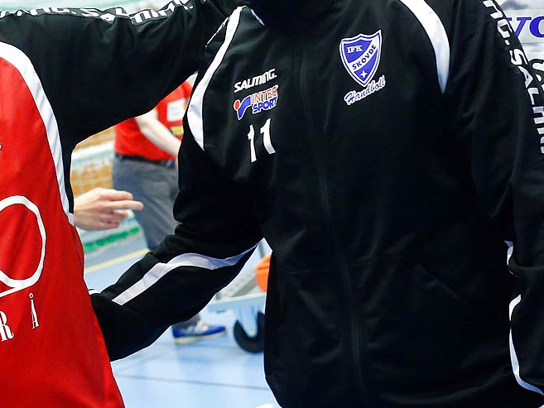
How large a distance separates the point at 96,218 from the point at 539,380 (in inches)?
42.0

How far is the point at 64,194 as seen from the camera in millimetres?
2212

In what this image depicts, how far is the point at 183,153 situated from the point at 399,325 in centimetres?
59

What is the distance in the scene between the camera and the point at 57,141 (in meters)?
2.20

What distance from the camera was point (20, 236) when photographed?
2082 millimetres

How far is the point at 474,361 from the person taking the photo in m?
1.94

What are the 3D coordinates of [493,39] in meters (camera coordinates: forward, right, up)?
(1.92, 0.39, 0.29)

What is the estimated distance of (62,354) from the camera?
6.92 ft

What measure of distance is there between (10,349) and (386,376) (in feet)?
2.24

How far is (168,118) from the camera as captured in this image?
22.0 feet

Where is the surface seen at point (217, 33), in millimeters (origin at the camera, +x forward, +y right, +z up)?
(2250, -113, 351)

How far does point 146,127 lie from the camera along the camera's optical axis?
582cm

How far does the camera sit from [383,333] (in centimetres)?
194

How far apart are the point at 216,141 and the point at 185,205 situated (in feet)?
0.61

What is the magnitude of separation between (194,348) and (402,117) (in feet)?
15.0

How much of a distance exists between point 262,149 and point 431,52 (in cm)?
36

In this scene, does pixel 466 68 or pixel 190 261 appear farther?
pixel 190 261

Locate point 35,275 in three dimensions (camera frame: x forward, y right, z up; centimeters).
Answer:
(208, -44, -13)

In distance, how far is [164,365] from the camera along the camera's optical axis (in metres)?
6.17
